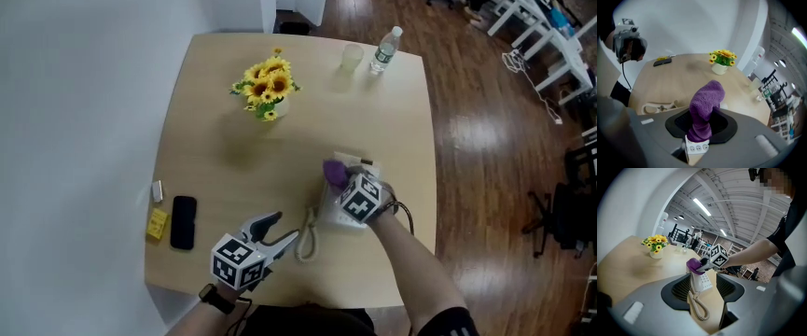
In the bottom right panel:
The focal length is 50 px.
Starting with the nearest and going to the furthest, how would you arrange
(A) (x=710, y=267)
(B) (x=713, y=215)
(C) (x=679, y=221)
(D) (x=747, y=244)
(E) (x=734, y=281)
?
(E) (x=734, y=281)
(A) (x=710, y=267)
(B) (x=713, y=215)
(D) (x=747, y=244)
(C) (x=679, y=221)

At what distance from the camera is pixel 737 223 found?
8.445 ft

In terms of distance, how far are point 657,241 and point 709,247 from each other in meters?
3.548

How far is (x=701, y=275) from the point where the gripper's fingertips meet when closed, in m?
0.263

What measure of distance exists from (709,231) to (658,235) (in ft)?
19.891

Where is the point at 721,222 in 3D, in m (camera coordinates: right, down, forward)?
(1.583, -2.287, 3.616)

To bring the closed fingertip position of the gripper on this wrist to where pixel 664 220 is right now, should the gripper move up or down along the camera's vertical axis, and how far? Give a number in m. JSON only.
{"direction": "up", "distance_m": 1.008}

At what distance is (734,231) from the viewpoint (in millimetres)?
3627

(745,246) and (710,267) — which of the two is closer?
(710,267)

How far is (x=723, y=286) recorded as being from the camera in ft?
0.268

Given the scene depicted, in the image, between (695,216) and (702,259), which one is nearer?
(702,259)

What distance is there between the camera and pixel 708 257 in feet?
0.951

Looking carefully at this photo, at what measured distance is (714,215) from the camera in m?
3.086

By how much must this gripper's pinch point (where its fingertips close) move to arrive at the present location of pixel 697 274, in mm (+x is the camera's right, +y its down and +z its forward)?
(-41, 91, 176)

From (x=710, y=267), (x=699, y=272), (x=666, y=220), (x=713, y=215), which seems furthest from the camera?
(x=713, y=215)

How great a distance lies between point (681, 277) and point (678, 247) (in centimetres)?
61.2

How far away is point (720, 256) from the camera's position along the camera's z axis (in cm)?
18.3

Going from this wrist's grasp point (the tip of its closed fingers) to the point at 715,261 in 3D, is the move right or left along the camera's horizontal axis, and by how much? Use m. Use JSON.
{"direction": "right", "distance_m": 0.044}

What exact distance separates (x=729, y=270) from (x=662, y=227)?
3.012 metres

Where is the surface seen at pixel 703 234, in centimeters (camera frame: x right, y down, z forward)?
(11.6, -206.6, 622.7)

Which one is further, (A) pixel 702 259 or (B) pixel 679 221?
(B) pixel 679 221

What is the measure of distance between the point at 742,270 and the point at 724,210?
16.490ft

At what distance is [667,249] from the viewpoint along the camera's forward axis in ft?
1.723

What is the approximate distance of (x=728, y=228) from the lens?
12.563 ft

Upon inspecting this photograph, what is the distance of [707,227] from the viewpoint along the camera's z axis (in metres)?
5.527

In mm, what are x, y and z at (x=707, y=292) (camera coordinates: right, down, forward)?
(31, 276, 265)

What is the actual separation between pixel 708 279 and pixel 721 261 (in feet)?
0.738
